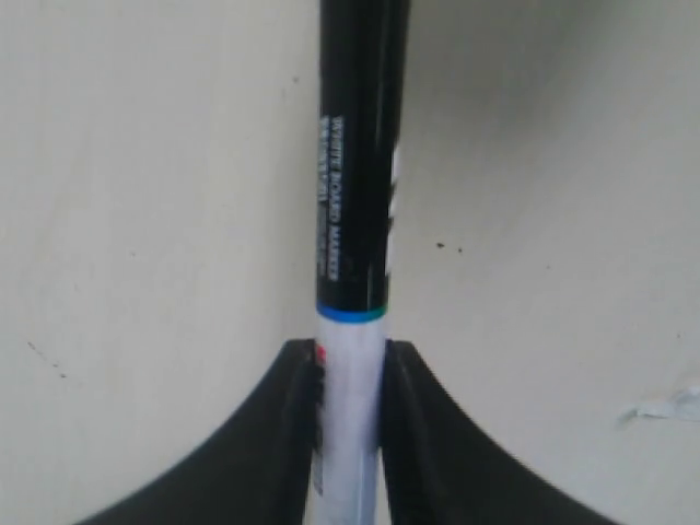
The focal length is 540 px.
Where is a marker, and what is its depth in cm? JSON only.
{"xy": [363, 32], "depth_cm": 8.0}
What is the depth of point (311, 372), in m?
0.10
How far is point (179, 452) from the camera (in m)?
0.20
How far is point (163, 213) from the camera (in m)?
0.15
